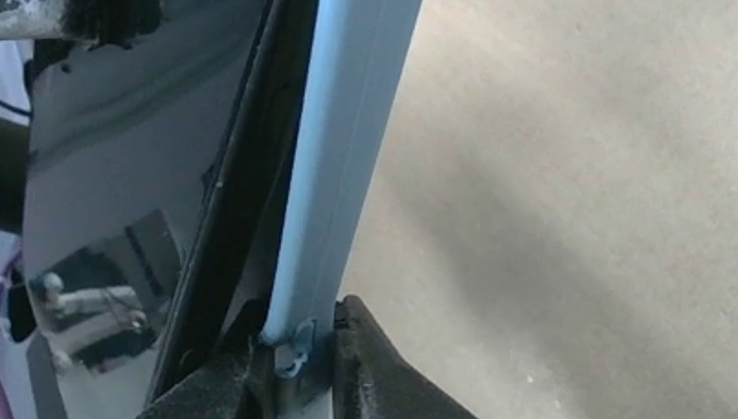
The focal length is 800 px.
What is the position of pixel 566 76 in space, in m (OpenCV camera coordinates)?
(0.054, -0.037, 0.227)

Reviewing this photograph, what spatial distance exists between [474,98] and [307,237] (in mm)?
152

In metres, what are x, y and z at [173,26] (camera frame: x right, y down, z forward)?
(-0.027, -0.025, 0.110)

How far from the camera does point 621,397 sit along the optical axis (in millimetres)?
190

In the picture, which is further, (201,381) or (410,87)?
(410,87)

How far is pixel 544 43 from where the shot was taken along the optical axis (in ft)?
0.773

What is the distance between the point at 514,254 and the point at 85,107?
0.414ft

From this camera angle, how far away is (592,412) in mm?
195

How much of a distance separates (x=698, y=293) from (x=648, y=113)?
0.048 metres

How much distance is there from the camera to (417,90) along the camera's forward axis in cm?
27.2

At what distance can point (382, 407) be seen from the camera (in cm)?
9.1

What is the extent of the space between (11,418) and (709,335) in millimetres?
398

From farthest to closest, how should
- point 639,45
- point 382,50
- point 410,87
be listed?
point 410,87 → point 639,45 → point 382,50

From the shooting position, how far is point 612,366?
0.194 metres

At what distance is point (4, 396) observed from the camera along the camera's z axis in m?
0.458

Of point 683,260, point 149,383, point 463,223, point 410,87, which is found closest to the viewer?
point 149,383

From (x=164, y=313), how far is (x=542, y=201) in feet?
0.393

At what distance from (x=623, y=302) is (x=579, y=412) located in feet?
0.095

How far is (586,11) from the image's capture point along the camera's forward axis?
0.749 ft

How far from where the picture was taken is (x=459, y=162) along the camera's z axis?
0.815 ft

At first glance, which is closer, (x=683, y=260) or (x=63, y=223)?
(x=63, y=223)

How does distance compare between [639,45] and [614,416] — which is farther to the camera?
[639,45]

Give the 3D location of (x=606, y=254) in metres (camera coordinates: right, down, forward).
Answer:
(0.059, 0.011, 0.203)
